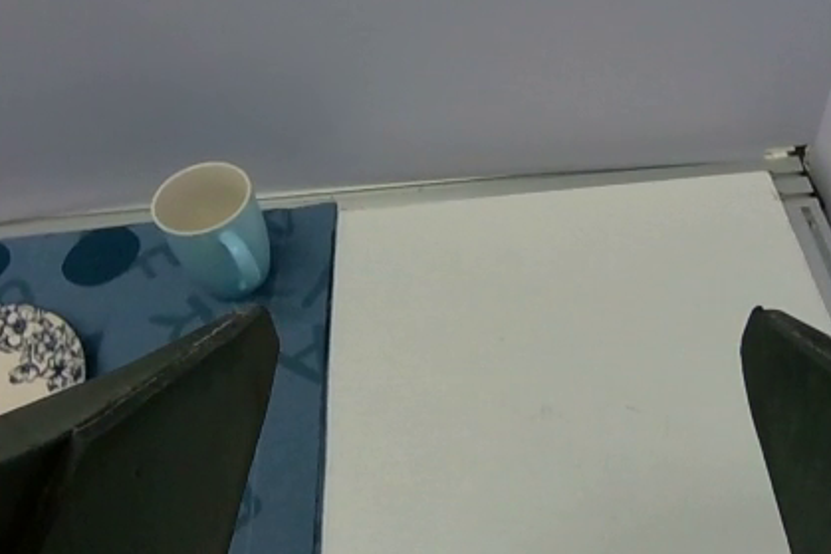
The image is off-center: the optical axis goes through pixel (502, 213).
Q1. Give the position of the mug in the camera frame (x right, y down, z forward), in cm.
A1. -25.6, 0.2, 67.5

